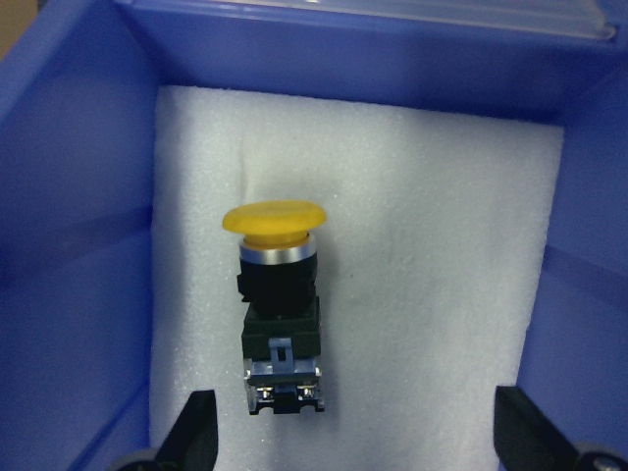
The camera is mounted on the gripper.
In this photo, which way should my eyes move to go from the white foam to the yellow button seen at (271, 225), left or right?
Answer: Left
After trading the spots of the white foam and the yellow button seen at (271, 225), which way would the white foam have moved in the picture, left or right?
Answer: Left
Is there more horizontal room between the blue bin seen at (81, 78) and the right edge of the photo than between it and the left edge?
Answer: Yes
